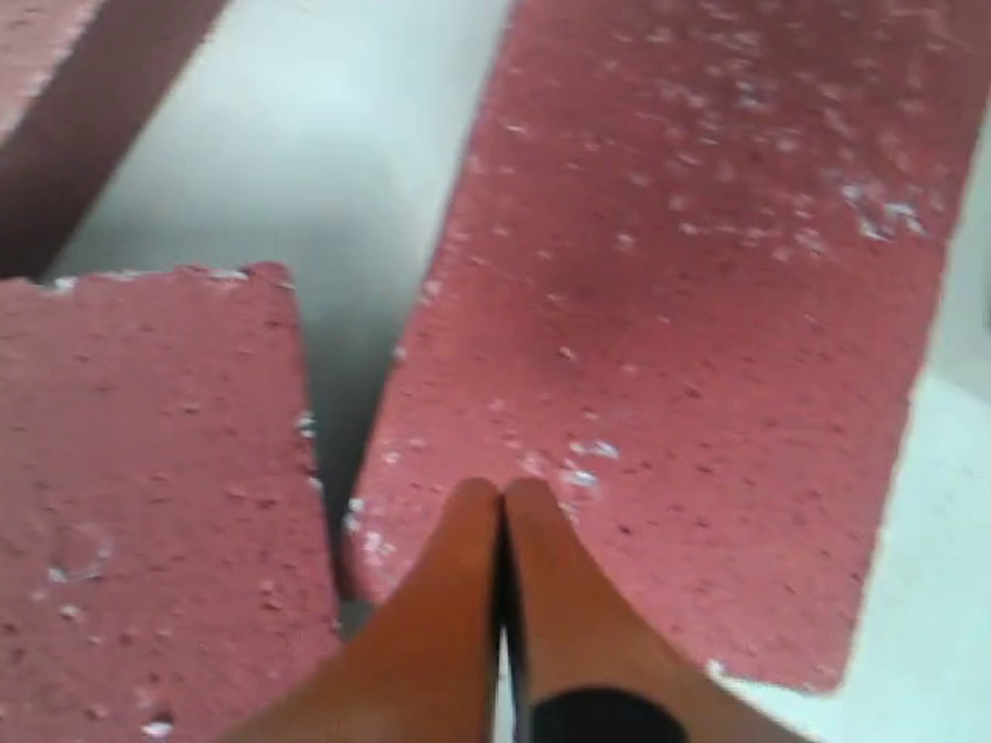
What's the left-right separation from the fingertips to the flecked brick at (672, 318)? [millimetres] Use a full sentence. The sideways correction needed to align the end effector with the flecked brick at (672, 318) is 38 millimetres right.
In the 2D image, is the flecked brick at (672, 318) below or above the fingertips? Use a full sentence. In the 2D image, the flecked brick at (672, 318) is above the fingertips.
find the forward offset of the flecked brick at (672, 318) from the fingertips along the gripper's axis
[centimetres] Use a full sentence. The forward offset of the flecked brick at (672, 318) from the gripper's fingertips along the gripper's axis is 5.7 centimetres.
